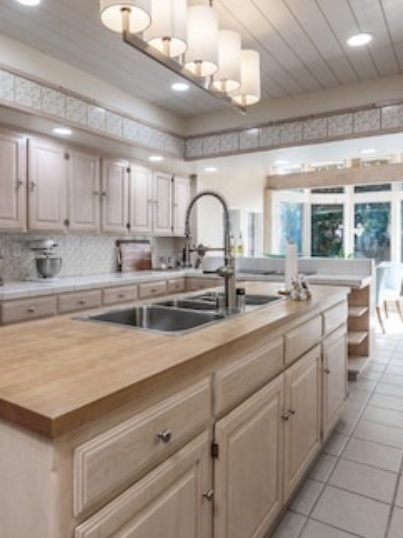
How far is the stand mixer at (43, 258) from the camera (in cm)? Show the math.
Edge pixels: (45, 238), (45, 278)
Real size ≈ 34.6 cm
Size in the image = 278 − 238 = 40 px
Focal length ≈ 430 px
Depth = focal length × real size / size in the image = 430 × 34.6 / 40 = 371.9 cm
